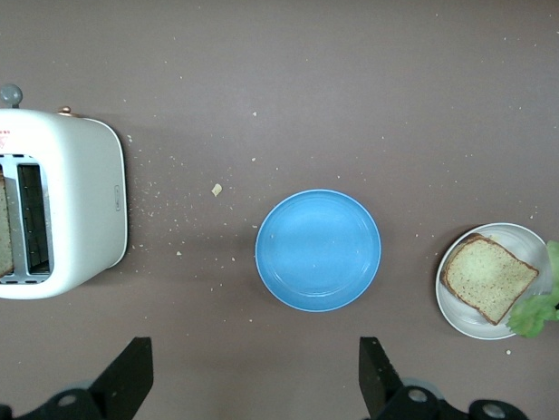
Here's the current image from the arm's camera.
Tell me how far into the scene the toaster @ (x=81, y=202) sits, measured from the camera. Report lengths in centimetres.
Roughly 41 cm

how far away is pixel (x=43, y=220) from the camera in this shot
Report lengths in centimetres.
Roughly 43 cm

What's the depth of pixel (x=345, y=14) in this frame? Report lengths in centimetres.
Roughly 53 cm

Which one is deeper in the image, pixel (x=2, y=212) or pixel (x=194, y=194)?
Pixel (x=194, y=194)

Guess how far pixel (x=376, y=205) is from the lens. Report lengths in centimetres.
Roughly 57 cm

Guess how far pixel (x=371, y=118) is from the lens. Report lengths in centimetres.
Roughly 55 cm

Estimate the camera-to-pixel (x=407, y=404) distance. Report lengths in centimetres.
Roughly 10 cm

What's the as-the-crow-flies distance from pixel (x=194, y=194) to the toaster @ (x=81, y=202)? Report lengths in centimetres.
Roughly 18 cm

